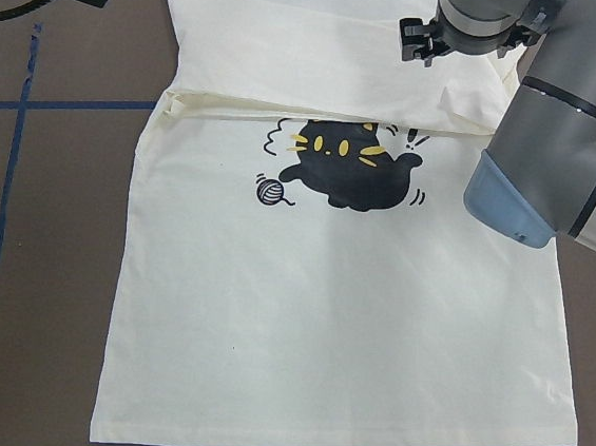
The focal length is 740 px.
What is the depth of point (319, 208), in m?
0.85
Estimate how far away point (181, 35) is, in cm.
90.7
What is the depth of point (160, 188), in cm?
85.5
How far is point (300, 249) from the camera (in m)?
0.83
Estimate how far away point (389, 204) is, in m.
0.85
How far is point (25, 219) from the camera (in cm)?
84.1
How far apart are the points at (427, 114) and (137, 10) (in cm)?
39.6
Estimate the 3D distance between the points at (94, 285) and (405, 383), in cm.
36.0
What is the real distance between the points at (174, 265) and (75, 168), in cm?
17.2
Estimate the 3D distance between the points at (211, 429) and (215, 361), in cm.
7.0
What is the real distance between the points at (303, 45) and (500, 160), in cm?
45.4
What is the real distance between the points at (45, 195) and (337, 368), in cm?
39.4
